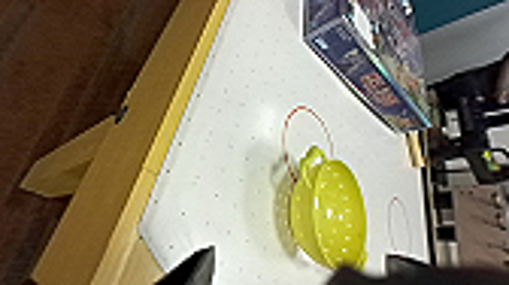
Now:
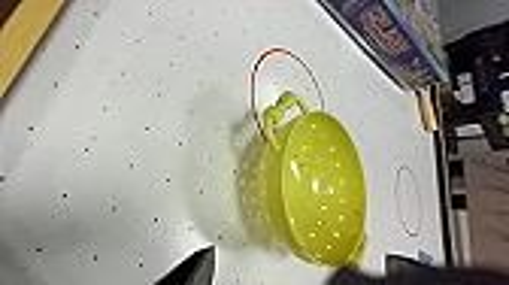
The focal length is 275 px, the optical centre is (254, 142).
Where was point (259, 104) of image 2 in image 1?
[288, 151]
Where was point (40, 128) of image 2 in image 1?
[174, 171]
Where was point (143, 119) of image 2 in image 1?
[222, 164]
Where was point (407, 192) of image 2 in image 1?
[398, 221]
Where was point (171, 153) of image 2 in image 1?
[236, 186]
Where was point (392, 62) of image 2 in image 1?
[385, 111]
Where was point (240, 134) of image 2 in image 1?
[277, 173]
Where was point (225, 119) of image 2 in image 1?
[267, 162]
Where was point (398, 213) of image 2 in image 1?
[390, 239]
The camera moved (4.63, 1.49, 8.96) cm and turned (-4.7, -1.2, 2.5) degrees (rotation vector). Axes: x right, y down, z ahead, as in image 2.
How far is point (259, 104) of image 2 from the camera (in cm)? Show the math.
In image 1: (288, 151)
Lens distortion: small
Without the rotation = (288, 151) rotated by (4.7, 1.2, -2.5) degrees = (294, 127)
Shift in x = 294 - 259 = 35 px
Pixels from centre = 294 - 254 = 40 px
Depth = (focal length · move right - pixels from centre · move ahead) / shift = (275 · 4.63 - 40 · 8.96) / 35 = (1273.25 - 358.4) / 35 = 914.85 / 35 = 26.1 cm
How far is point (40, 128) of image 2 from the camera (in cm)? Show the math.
In image 1: (174, 171)
Lens distortion: small
Without the rotation = (174, 171) rotated by (4.7, 1.2, -2.5) degrees = (181, 152)
Shift in x = 181 - 40 = 141 px
Pixels from centre = 181 - 254 = -73 px
Depth = (focal length · move right - pixels from centre · move ahead) / shift = (275 · 4.63 - (-73) · 8.96) / 141 = (1273.25 - (-654.08)) / 141 = 1927.33 / 141 = 13.7 cm
